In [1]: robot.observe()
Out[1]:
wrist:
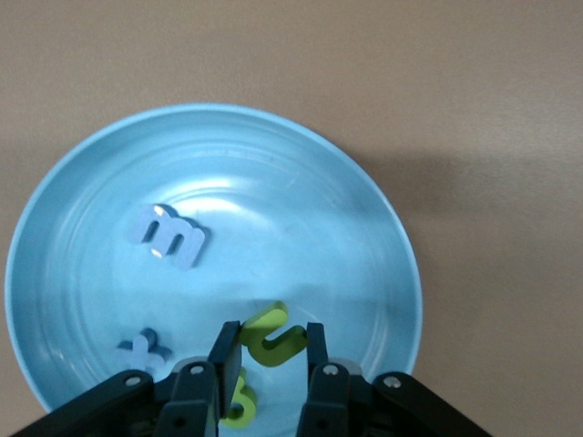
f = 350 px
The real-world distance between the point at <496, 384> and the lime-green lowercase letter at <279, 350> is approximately 13.8 centimeters.
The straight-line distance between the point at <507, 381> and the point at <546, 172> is 11.8 centimeters.
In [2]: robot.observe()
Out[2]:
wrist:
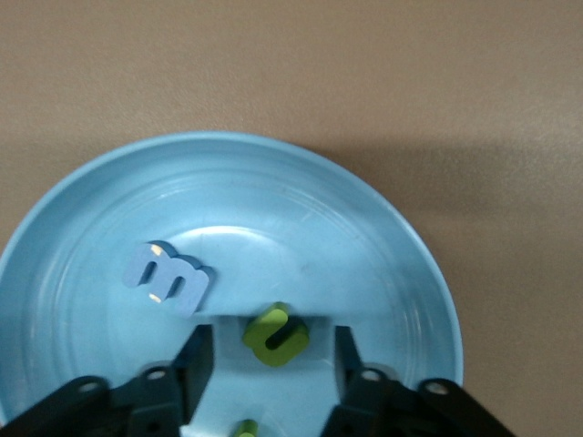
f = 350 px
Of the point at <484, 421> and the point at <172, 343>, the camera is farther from the point at <172, 343>.
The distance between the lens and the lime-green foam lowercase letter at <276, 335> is 16.2 centimeters.
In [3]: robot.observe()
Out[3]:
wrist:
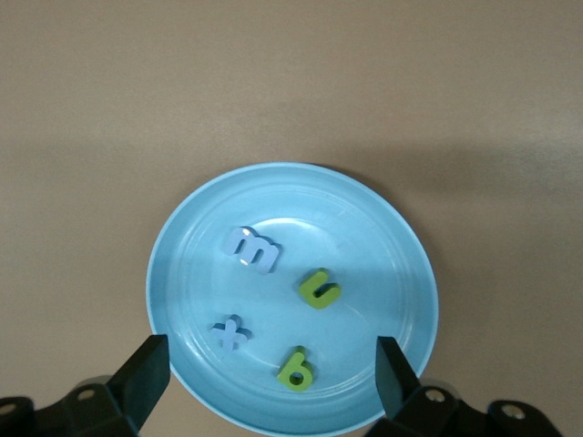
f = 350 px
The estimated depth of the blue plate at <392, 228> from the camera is 22.5 centimeters.
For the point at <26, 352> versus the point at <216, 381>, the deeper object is the point at <26, 352>.
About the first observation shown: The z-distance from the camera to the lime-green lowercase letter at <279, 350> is 14.9 centimeters.
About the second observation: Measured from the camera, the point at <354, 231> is 15.0 centimeters away.
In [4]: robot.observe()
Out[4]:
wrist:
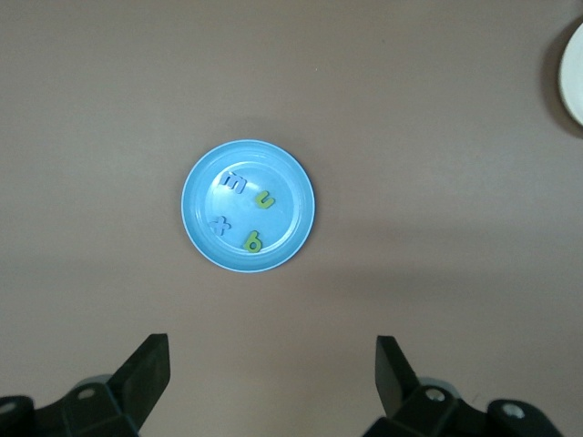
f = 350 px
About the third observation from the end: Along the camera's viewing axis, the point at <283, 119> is 15.3 centimeters out.
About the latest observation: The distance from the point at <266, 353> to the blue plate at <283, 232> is 20.3 centimeters.
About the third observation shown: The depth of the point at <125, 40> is 24.7 centimeters.
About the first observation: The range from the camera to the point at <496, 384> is 20.1 centimeters.
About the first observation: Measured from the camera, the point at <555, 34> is 17.0 centimeters away.
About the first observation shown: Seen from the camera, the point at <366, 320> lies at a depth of 18.5 centimeters.
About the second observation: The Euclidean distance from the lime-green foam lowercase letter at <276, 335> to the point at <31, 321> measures 11.1 centimeters.
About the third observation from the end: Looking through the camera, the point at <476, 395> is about 17.1 centimeters away.
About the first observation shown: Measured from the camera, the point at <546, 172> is 18.0 centimeters away.
